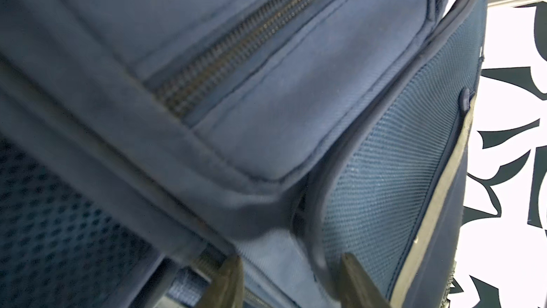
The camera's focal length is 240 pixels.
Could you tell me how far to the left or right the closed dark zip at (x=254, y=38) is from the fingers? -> 0.9 centimeters to the left.
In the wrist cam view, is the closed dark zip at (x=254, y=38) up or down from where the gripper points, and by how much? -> 8.1 centimeters up.
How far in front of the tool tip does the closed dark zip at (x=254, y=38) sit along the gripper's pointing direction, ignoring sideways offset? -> Around 0.8 centimeters.
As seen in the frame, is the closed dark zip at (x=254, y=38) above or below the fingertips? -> Above.
